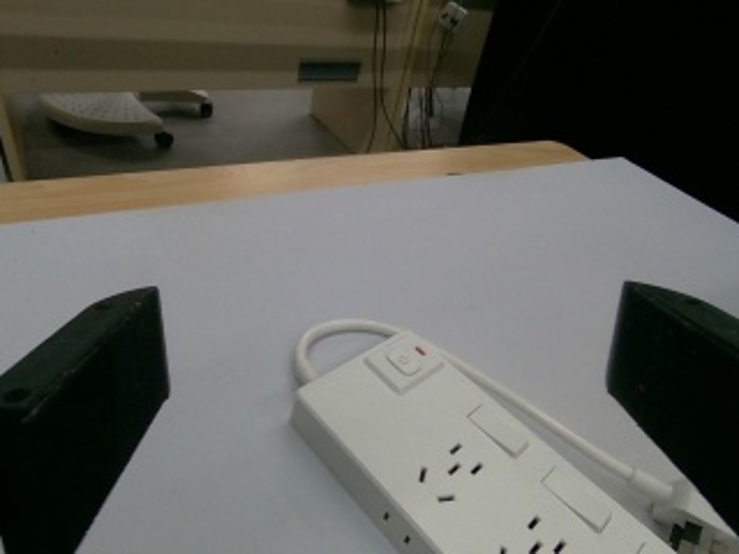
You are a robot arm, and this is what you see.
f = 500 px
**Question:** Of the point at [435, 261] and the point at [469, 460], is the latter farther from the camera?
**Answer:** no

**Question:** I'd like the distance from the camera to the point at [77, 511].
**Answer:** about 66 millimeters

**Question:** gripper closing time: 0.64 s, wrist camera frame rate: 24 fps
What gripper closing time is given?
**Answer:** The gripper closing time is given as 0.64 s.

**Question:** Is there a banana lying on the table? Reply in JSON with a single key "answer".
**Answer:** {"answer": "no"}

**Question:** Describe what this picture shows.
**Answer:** Two dark gripper fingers are on either side of a white power strip with a cord, which lies on a pale table surface, with a wheeled object and hanging cables in the background.

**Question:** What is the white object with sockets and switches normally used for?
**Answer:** Powering several electrical devices

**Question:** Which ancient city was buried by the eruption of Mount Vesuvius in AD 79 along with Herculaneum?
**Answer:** Pompeii was buried along with Herculaneum by that eruption.

